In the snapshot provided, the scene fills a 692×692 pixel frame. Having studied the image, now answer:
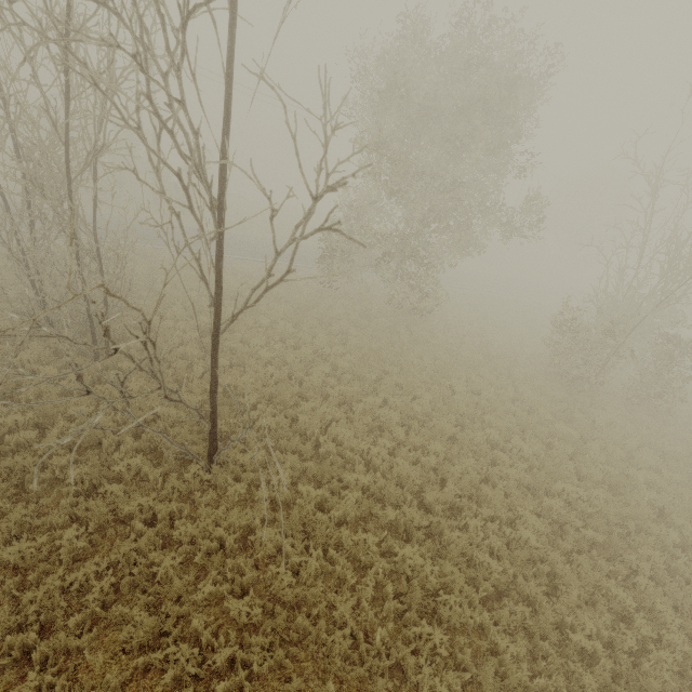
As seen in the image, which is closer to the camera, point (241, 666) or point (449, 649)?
point (241, 666)

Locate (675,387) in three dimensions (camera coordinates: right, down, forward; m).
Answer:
(14.04, 1.77, 14.75)

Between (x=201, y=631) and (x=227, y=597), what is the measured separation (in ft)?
1.91

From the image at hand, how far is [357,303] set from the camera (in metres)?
20.1

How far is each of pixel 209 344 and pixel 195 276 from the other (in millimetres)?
6319

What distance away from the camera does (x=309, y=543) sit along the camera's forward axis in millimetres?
7348

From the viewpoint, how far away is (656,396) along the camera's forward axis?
50.8 ft

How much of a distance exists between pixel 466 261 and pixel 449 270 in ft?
31.2

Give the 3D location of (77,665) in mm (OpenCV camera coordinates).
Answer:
(-3880, 4614, 4996)

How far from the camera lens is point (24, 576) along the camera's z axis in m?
5.77

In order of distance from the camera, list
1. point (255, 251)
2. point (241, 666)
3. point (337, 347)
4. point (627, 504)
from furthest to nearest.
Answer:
point (255, 251) > point (337, 347) > point (627, 504) > point (241, 666)

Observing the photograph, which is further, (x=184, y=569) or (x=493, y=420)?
(x=493, y=420)

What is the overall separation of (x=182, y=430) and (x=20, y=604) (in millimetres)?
3901

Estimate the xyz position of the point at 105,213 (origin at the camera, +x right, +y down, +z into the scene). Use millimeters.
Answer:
(-18013, -9917, 25906)

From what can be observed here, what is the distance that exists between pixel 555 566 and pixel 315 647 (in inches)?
223

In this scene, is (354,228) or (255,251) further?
(255,251)

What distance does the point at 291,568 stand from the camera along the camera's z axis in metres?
6.76

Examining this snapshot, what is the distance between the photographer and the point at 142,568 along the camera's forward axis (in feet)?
19.6

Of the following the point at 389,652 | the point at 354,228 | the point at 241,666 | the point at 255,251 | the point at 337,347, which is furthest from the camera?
the point at 255,251

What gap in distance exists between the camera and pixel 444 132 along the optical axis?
46.4ft

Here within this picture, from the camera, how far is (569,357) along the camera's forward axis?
15398 millimetres

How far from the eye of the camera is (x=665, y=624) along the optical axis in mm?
7254
